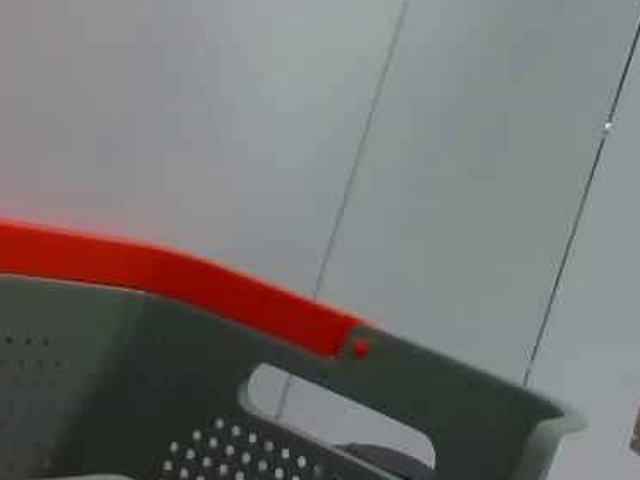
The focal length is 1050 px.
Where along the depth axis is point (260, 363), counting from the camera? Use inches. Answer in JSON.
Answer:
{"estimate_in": 20.6}
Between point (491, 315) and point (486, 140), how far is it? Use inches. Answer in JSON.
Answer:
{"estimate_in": 7.3}
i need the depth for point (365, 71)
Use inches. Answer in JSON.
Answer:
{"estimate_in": 27.2}
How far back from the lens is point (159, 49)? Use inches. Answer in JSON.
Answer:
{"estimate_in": 21.1}
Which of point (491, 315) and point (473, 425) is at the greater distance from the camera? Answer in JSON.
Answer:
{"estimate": "point (491, 315)"}
